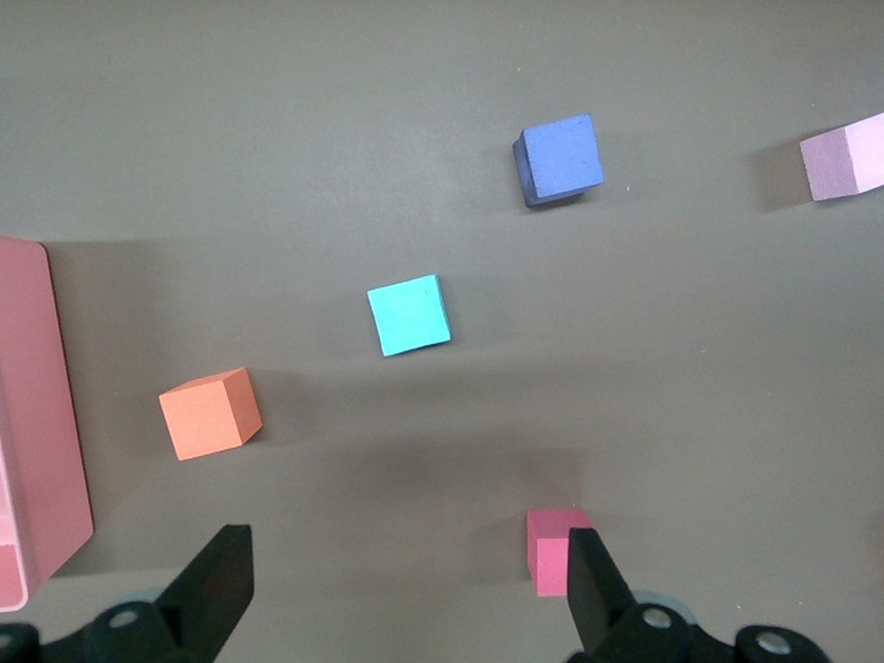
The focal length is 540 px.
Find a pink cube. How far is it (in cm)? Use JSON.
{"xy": [547, 525], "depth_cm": 52.7}
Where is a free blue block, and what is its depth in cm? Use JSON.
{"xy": [557, 152], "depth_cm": 45.2}
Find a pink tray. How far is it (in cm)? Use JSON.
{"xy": [44, 496], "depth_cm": 47.5}
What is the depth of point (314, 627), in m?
0.57
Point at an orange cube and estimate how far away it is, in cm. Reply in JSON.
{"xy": [210, 413], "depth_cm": 47.1}
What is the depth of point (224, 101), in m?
0.50
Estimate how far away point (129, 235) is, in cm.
51.3
